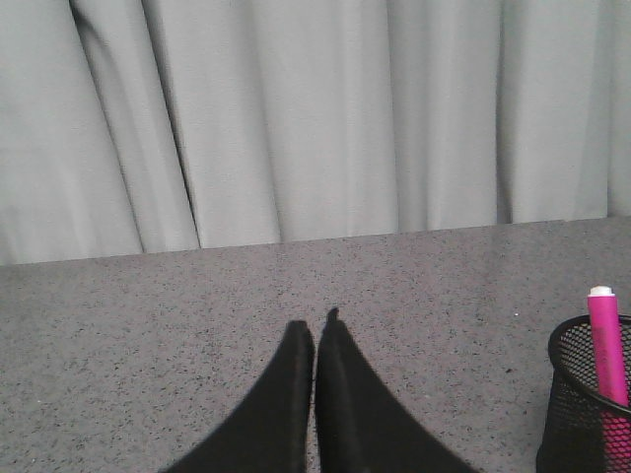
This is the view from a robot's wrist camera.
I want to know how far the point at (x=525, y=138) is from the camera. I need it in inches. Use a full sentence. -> The scene depth at the point at (x=525, y=138) is 24.5 inches.
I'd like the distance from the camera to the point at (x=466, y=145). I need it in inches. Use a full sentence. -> Seen from the camera, the point at (x=466, y=145) lies at a depth of 24.2 inches.
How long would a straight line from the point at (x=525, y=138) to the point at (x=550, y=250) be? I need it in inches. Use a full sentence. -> The distance from the point at (x=525, y=138) to the point at (x=550, y=250) is 5.8 inches.
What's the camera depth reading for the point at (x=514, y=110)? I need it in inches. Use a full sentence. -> The point at (x=514, y=110) is at a depth of 24.4 inches.
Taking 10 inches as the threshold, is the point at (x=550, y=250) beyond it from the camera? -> yep
